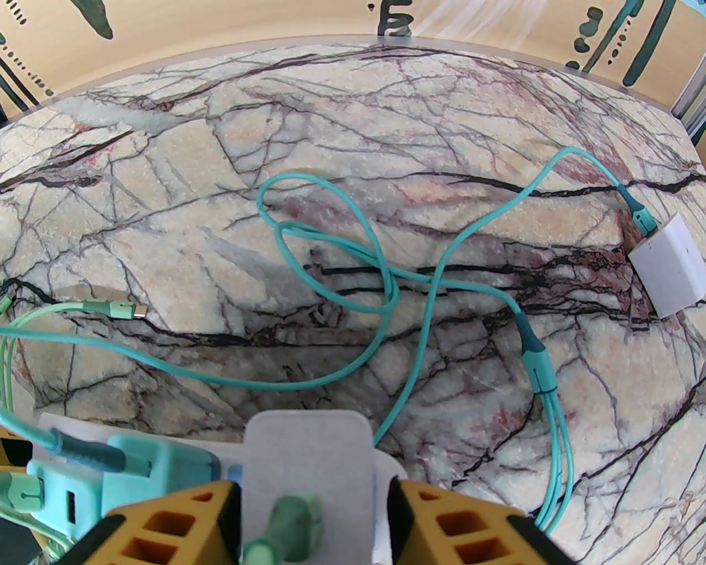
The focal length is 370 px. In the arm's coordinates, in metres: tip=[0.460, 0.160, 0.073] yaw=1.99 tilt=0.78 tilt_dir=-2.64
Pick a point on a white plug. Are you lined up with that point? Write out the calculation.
White plug: pixel (309, 458)
Where the gripper would land if lowered straight down: (326, 469)
Offset right in the image ~ -0.003 m
Offset up in the image ~ 0.006 m
Image right, in the arm's axes = (cos(yaw), sin(yaw)) = (cos(1.99), sin(1.99)) = (-0.407, 0.913)
Image up, in the arm's axes = (-sin(yaw), cos(yaw)) = (-0.913, -0.407)
Move = offset right * image right + offset up * image up = -0.003 * (-0.407, 0.913) + 0.006 * (-0.913, -0.407) = (-0.004, -0.005) m
New position = tip + move = (0.460, 0.160) + (-0.004, -0.005) = (0.456, 0.155) m
Distance to move = sqrt((-0.004)**2 + (-0.005)**2) = 0.006 m
Lined up (within 0.02 m)? 0.006 < 0.02, so yes
